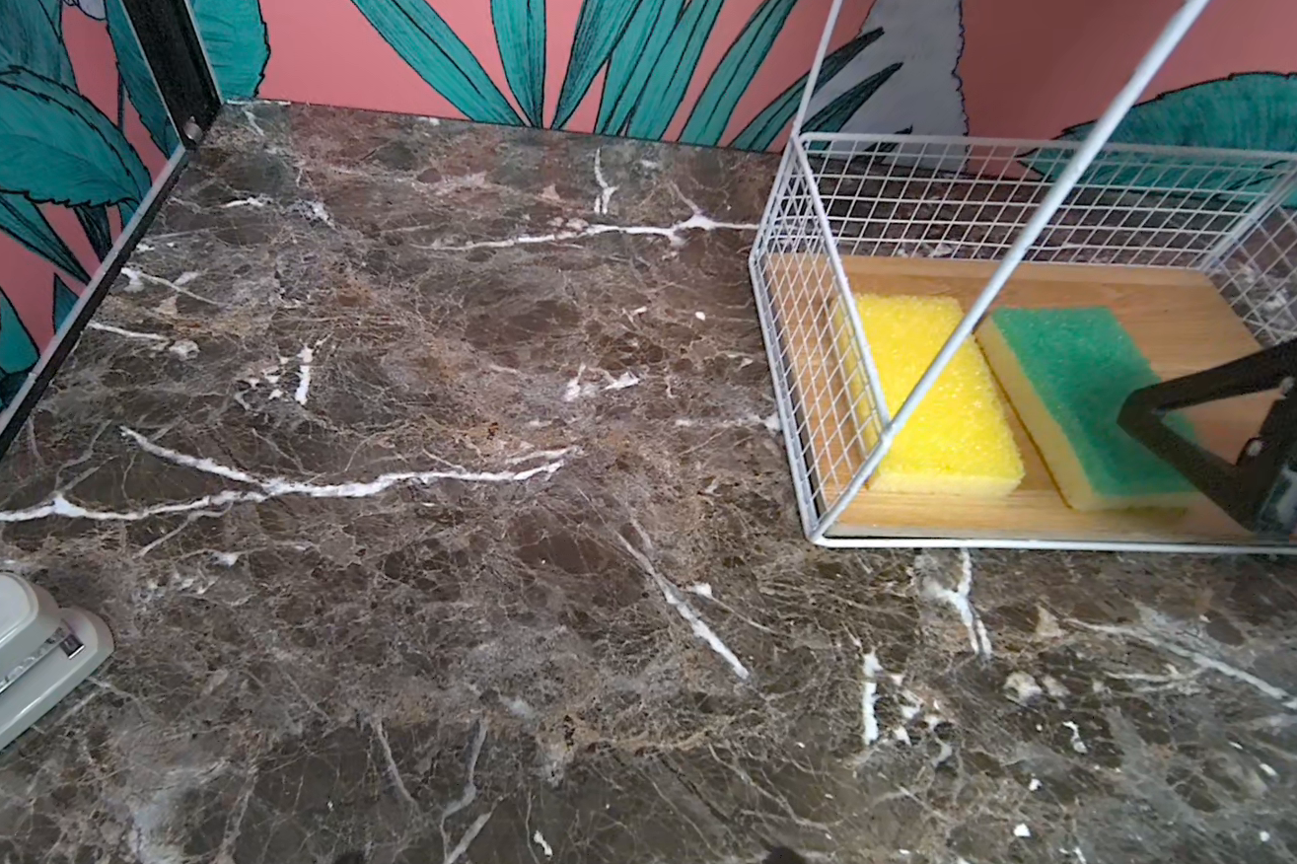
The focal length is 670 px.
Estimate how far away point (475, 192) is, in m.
0.459
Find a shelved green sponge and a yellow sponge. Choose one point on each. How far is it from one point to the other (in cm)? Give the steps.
Shelved green sponge: at (1068, 363), depth ≈ 35.4 cm
Yellow sponge: at (957, 454), depth ≈ 31.9 cm
Gap across the image ≈ 9.3 cm
Depth gap = 35.4 - 31.9 = 3.5 cm
Total distance = sqrt(gap across the image^2 + depth gap^2) = sqrt(9.3^2 + 3.5^2) = 9.9 cm
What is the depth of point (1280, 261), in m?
0.462
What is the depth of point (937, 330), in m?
0.362
